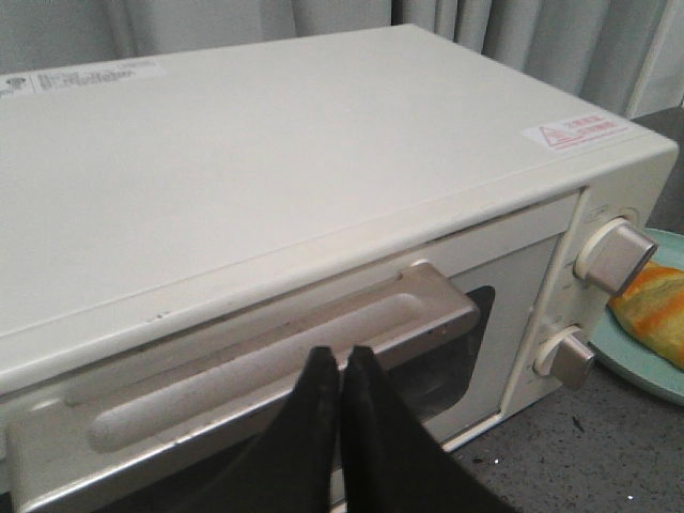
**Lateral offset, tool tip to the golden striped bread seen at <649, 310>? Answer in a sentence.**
To be in line with the golden striped bread seen at <649, 310>, the fingertips should slide 23.3 centimeters to the right.

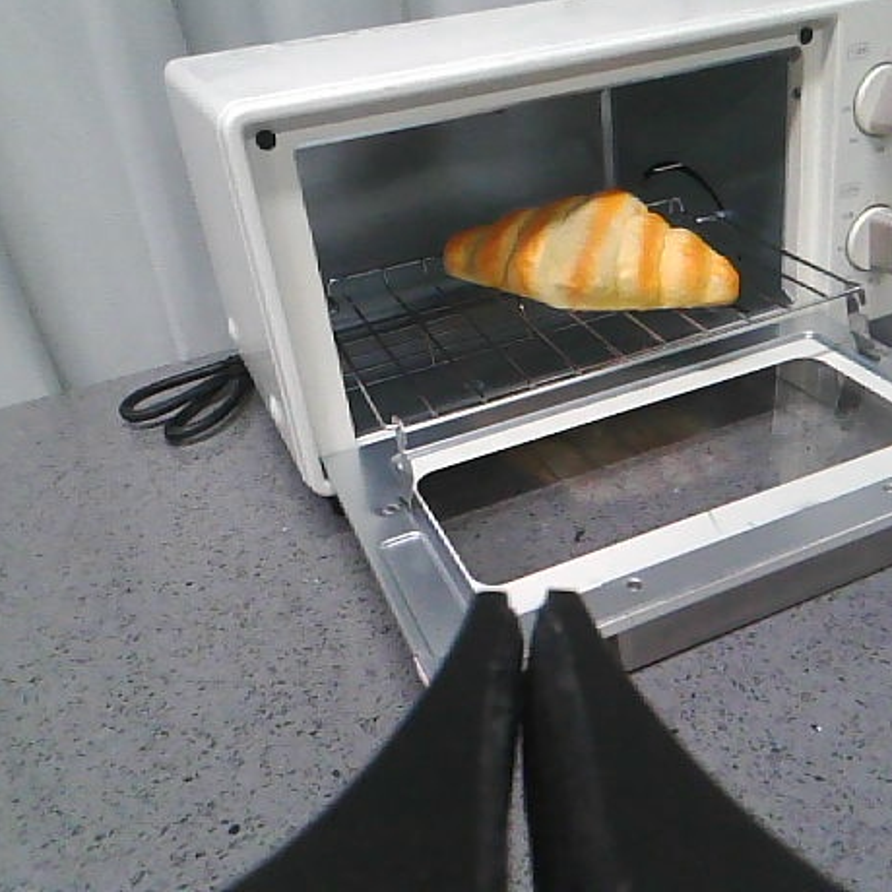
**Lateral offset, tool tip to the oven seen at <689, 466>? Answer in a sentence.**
To be in line with the oven seen at <689, 466>, the fingertips should slide 8.7 centimeters to the right.

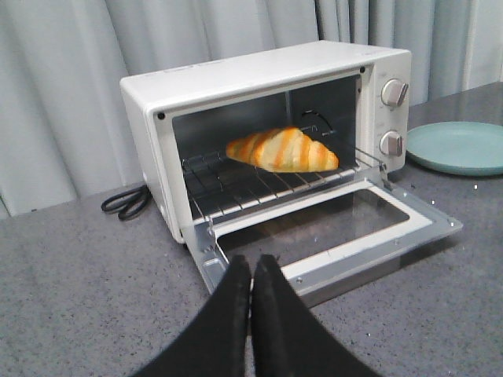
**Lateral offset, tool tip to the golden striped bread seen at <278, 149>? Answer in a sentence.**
To be in line with the golden striped bread seen at <278, 149>, the fingertips should slide 3.9 centimeters to the right.

